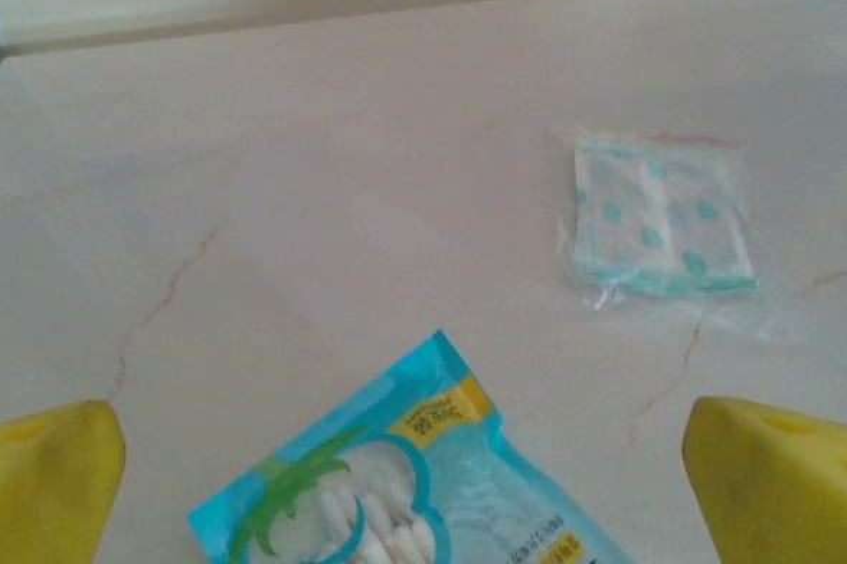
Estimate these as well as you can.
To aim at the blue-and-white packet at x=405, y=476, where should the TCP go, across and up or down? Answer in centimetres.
Right by 0.2 cm / down by 6.2 cm
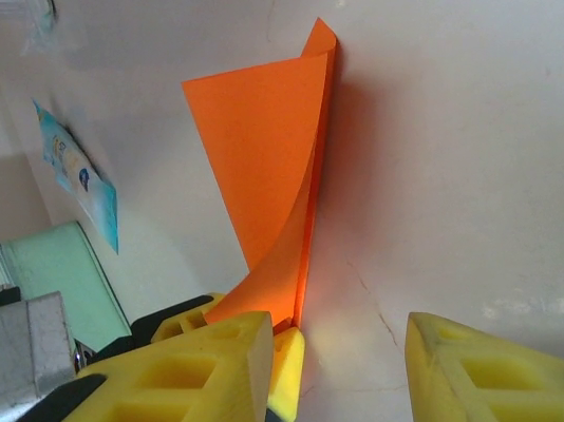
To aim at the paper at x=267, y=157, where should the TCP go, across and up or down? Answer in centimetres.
Left by 3.0 cm / up by 0.3 cm
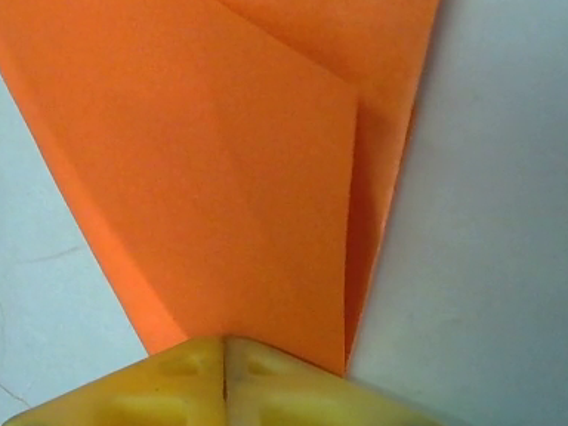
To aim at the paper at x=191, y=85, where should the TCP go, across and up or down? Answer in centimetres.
Left by 0.5 cm / up by 4.5 cm
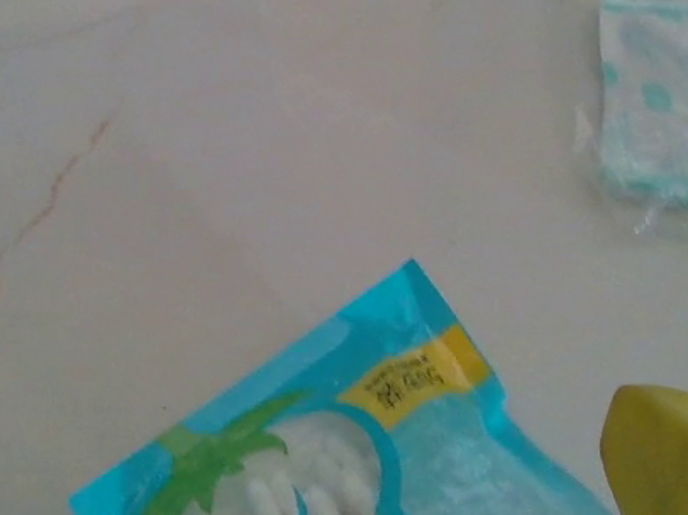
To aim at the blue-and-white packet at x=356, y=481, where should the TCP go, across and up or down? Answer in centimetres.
Right by 1.9 cm / down by 4.3 cm
